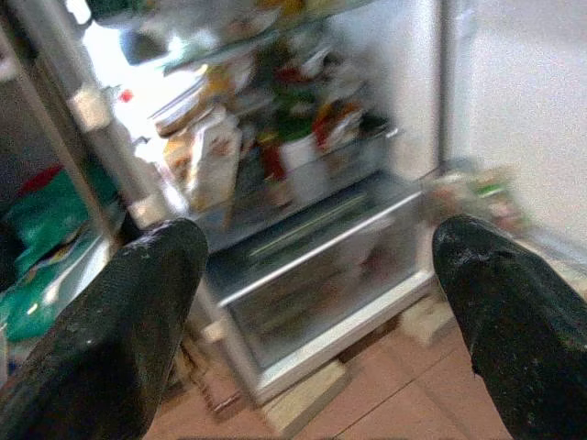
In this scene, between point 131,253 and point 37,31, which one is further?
point 37,31

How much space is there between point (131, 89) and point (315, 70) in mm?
365

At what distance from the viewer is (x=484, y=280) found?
0.248ft

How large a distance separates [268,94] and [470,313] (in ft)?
2.46

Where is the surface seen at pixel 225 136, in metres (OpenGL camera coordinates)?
(-0.128, 0.149, -0.669)

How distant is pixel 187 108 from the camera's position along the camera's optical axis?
65.3 centimetres

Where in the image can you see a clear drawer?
[321,276]

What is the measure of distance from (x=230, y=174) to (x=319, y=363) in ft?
1.65

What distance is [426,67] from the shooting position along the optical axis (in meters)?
0.68

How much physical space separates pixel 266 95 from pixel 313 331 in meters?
0.55

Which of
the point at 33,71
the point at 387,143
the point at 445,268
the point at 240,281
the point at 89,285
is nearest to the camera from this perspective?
the point at 89,285

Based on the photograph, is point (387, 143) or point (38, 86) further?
point (387, 143)

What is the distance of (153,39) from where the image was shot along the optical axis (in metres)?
0.59

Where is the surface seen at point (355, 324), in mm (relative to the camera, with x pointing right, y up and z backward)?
(144, -257, -899)

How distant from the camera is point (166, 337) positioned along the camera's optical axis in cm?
7.6

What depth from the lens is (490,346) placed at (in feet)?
0.25

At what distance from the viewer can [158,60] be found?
61.2cm

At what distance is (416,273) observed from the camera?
0.99 m
